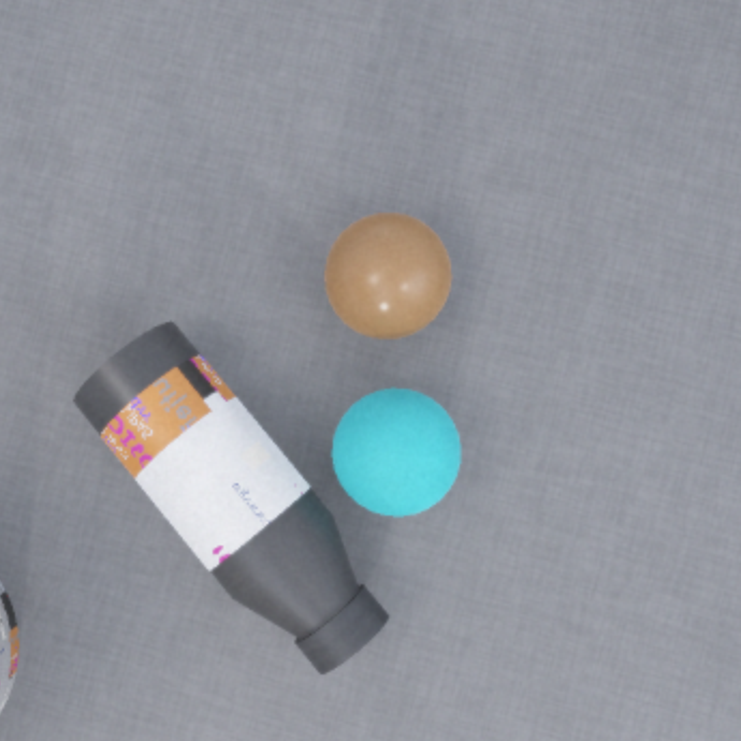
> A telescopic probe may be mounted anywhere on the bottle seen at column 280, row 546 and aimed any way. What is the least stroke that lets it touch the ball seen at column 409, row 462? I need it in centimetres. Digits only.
0.8
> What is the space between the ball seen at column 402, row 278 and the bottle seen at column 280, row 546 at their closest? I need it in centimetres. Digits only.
4.4
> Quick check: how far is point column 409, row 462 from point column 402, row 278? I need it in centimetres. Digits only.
5.9
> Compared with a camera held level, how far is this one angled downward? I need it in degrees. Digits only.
83
